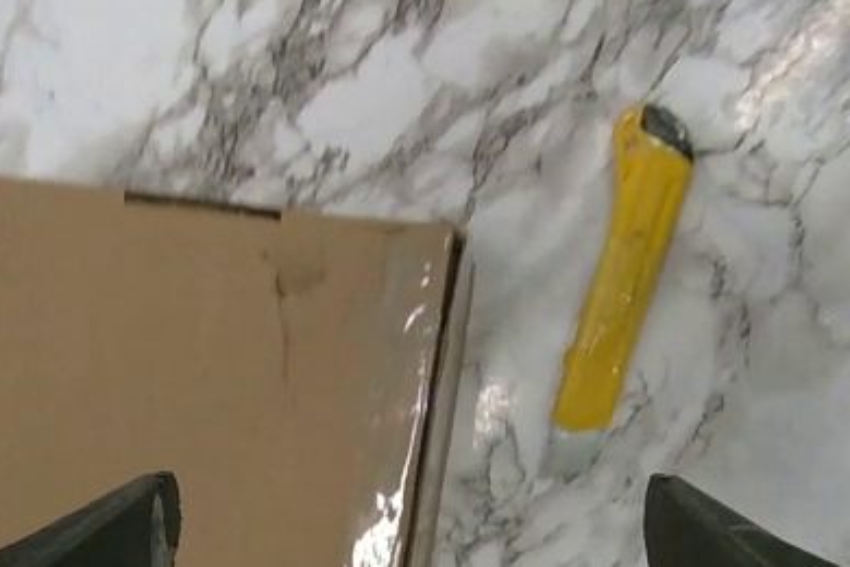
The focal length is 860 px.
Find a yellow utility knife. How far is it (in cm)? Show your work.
Pixel: (652, 153)
Edge pixels: (583, 469), (662, 109)
Size in the image = sqrt((662 - 583)^2 + (469 - 109)^2) = 369 px
Actual size ≈ 14.2 cm
Distance = focal length * actual size / size in the image = 860 * 14.2 / 369 = 33.1 cm
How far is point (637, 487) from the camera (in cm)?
33.3
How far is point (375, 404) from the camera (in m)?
0.286
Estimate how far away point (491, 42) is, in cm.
35.1
